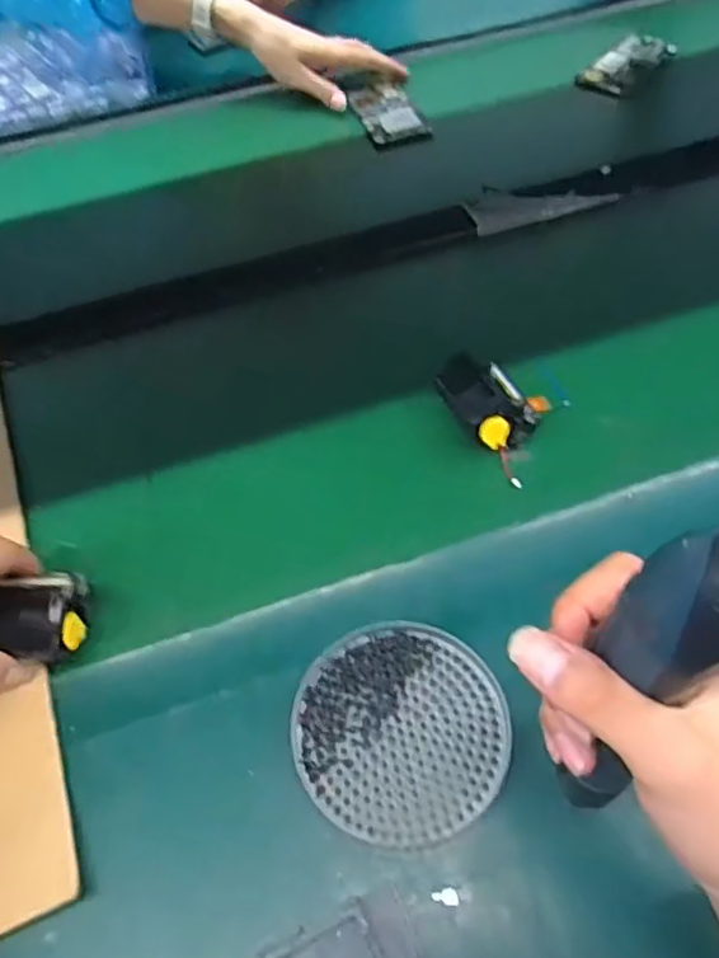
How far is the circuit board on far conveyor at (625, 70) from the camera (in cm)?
82.9
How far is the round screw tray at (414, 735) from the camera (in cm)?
39.6
